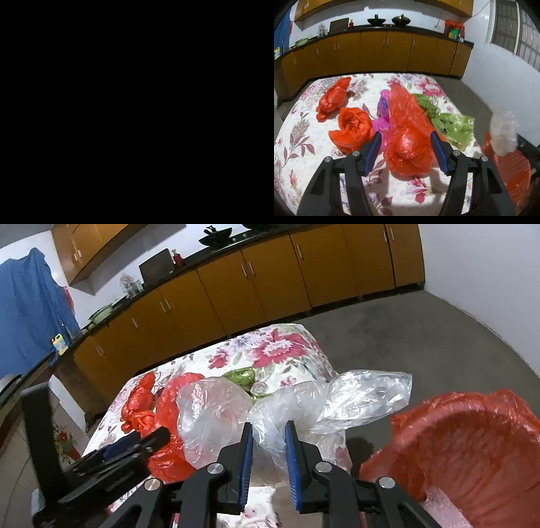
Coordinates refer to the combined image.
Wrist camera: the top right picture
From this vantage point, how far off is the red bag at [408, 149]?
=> Approximately 0.103 metres
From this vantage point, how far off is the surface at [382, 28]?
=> Approximately 1.059 metres
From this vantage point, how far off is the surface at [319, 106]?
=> Approximately 0.176 metres
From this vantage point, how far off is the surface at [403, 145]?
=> Approximately 0.106 metres
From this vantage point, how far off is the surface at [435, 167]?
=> Approximately 0.146 metres
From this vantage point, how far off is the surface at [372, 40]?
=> Approximately 1.150 metres
